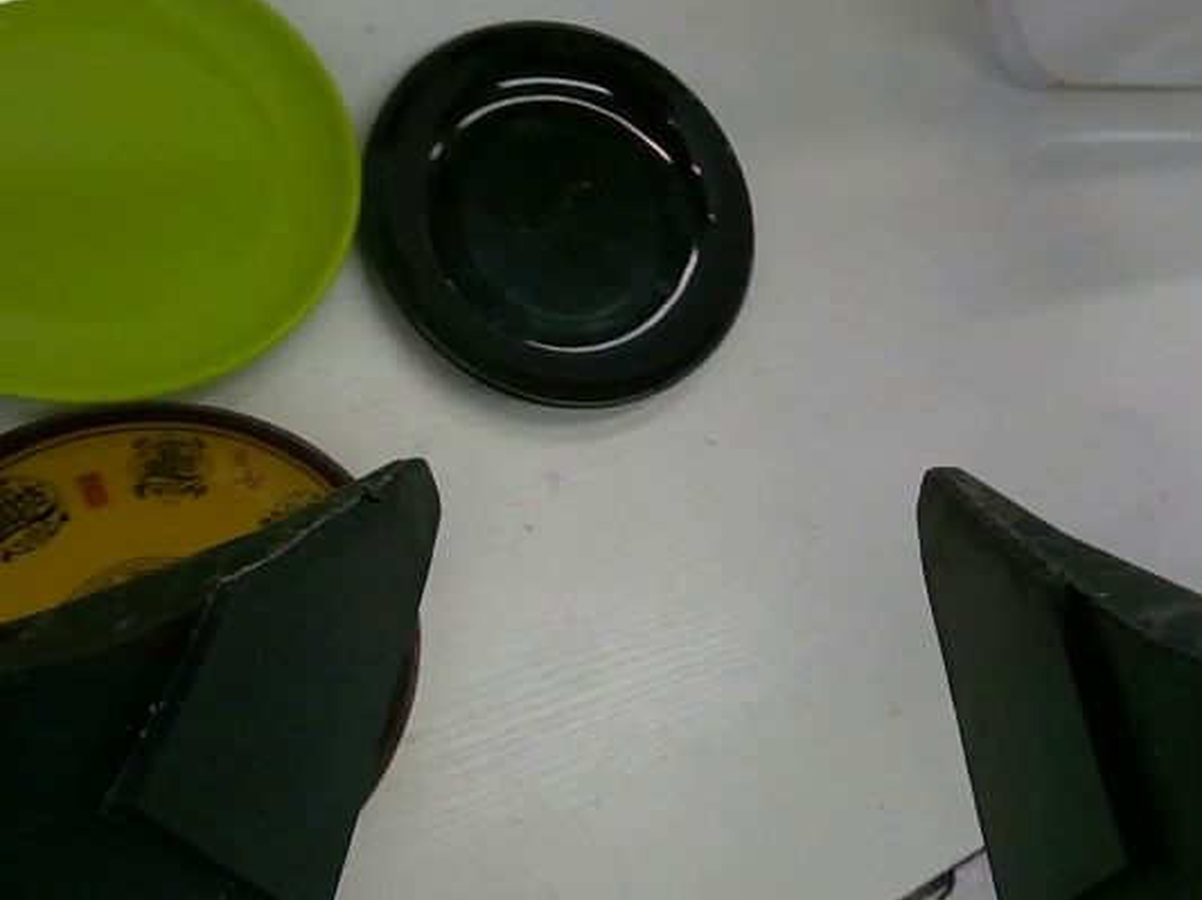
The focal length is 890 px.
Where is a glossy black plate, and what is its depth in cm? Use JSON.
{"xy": [558, 217], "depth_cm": 34.1}
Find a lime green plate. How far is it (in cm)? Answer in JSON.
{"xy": [183, 174], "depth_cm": 28.5}
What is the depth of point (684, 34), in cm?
38.5
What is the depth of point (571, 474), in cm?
33.0
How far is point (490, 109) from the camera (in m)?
0.331
